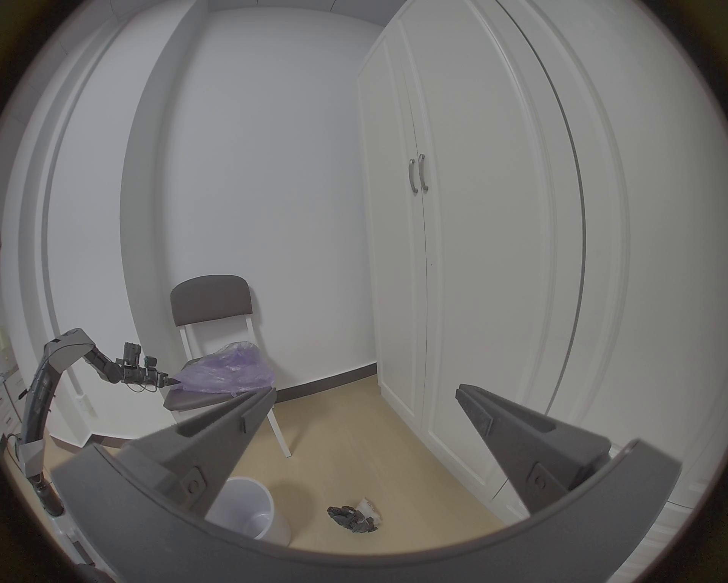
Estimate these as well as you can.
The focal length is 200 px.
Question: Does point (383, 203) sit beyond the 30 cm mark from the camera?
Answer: Yep

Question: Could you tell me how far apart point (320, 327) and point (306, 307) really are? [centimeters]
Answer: It's about 14.4 cm.

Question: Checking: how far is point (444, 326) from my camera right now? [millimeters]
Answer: Somewhere near 540 mm.

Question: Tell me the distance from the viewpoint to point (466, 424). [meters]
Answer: It's 0.480 m away.

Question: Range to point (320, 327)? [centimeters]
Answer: It's 109.5 cm away.

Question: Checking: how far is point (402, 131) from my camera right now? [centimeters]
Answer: That's 52.7 cm.

